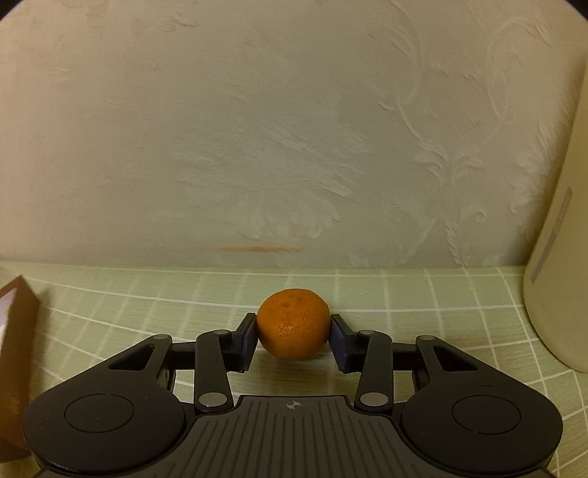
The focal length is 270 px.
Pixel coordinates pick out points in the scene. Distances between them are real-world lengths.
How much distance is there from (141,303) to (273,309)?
0.14 m

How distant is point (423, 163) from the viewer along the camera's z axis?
172 mm

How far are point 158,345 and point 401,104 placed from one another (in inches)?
7.28

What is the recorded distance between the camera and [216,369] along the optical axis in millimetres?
72

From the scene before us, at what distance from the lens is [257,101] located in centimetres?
16.3

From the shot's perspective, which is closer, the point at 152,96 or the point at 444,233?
the point at 152,96

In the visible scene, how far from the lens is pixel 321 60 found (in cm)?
14.0

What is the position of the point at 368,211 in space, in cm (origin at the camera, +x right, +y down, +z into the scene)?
(5.8, -3.1, 20.3)

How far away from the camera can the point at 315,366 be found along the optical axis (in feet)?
0.49

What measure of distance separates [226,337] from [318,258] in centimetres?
14.7

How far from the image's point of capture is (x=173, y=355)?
84 millimetres

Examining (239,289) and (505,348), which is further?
(239,289)

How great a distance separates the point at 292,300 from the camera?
0.13 m

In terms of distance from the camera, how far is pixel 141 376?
61 mm

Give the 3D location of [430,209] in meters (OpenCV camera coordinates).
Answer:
(0.106, -0.033, 0.192)

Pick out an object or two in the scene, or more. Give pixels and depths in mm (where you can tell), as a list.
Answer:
- mandarin (293, 328): 119 mm
- cream container (559, 257)

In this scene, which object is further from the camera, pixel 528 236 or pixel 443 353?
pixel 528 236

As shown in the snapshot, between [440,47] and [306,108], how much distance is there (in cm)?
10.2
